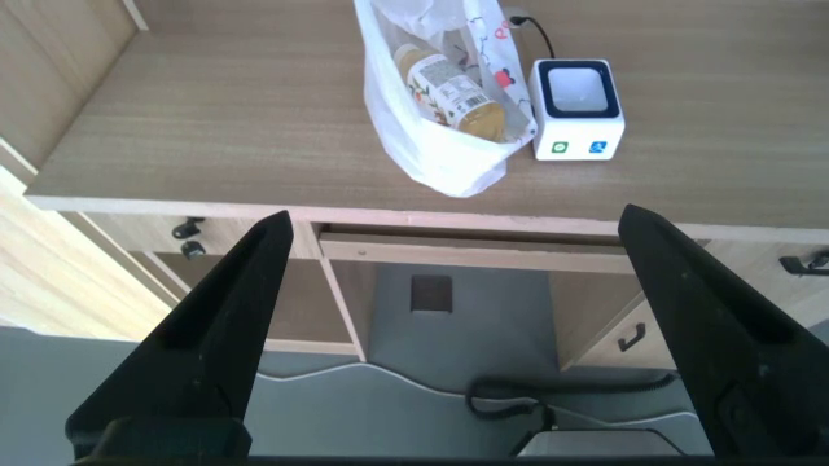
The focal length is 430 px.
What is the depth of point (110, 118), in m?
0.547
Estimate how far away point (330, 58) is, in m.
0.620
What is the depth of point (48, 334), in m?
1.142
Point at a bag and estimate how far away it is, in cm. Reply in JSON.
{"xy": [450, 161], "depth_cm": 41.5}
